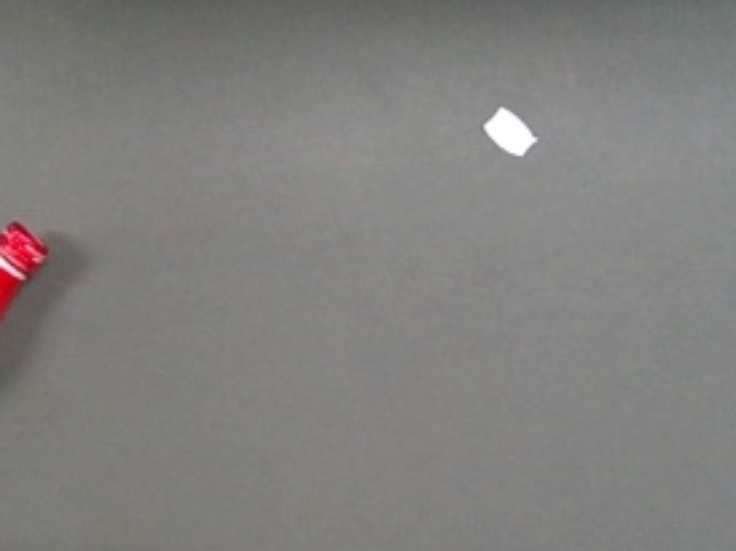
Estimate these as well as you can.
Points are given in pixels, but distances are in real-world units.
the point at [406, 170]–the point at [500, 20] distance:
94 mm
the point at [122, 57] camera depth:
574 mm
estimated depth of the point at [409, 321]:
596 mm
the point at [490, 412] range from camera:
603 mm
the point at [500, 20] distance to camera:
594 mm
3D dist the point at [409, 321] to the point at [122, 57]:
212 mm
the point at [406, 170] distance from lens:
592 mm
